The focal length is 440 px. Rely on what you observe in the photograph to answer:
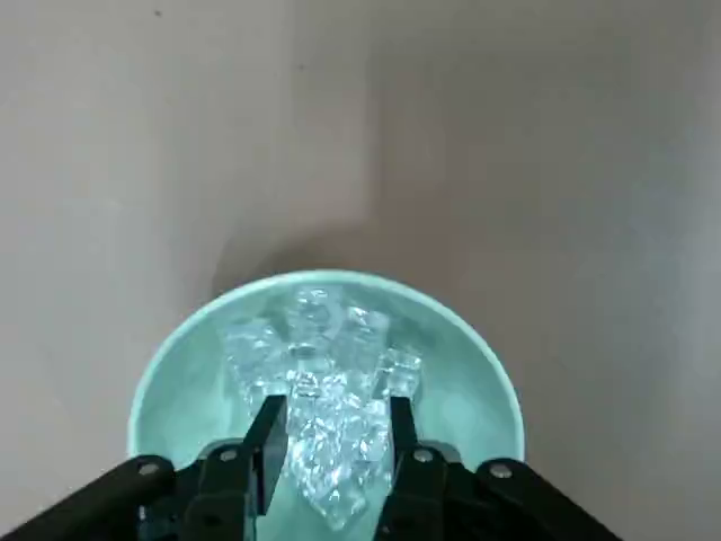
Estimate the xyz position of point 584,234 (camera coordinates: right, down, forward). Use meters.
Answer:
(0.095, -0.018, 0.187)

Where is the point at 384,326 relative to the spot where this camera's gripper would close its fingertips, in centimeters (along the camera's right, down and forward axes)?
(1.7, -3.1, 2.2)

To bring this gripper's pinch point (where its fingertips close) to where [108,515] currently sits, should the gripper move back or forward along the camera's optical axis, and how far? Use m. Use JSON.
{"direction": "back", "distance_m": 0.068}

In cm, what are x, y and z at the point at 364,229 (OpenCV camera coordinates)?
(0.1, -2.0, 18.5)

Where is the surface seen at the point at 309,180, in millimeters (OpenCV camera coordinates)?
(-22, -39, 180)

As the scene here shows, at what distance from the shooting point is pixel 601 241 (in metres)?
0.188

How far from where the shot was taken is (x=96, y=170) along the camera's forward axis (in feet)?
0.582

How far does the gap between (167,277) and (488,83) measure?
0.156 meters

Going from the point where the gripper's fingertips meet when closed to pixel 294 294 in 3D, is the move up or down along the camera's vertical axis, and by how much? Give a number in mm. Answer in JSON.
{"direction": "up", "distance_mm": 44}

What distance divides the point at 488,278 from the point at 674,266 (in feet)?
0.272

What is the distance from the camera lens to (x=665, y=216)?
0.186m

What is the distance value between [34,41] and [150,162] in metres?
0.060

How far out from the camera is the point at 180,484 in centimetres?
10.4

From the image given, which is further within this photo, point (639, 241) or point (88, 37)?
point (639, 241)

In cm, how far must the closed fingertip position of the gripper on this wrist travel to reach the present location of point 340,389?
3.0

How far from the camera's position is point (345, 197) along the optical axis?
0.597 ft

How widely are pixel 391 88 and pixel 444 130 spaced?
0.088 ft

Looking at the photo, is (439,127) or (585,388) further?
(585,388)

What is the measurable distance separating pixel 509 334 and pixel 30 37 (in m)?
0.228

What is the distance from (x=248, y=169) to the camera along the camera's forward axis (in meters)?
0.178

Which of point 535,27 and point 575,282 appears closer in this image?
point 535,27

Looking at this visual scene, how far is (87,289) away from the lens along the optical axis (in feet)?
0.618

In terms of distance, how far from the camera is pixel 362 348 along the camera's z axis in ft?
0.597

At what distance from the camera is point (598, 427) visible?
0.683 feet

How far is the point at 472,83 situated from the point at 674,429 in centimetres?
18.8
